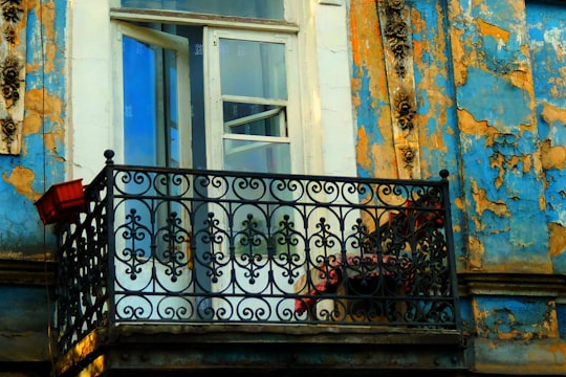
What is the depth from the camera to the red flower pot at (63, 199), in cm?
864.1
